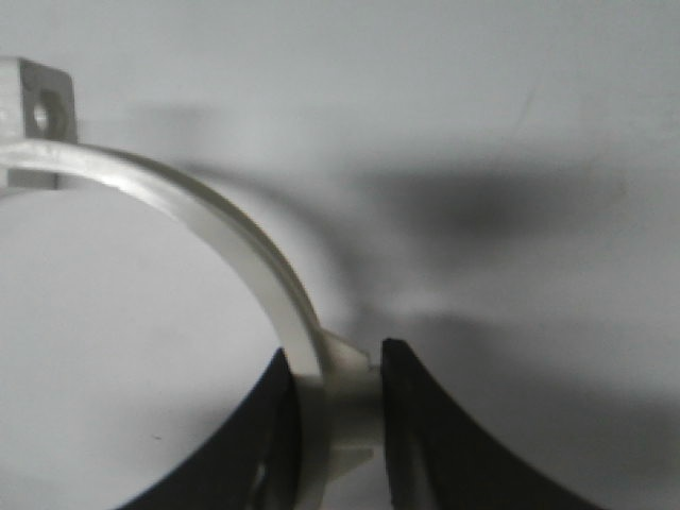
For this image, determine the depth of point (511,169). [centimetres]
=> 15.1 centimetres
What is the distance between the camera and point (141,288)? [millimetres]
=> 152 millimetres
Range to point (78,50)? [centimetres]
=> 15.7 centimetres
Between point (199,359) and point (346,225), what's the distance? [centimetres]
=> 5.8 centimetres
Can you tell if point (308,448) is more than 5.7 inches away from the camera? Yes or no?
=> no
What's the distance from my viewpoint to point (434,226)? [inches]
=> 6.0 inches
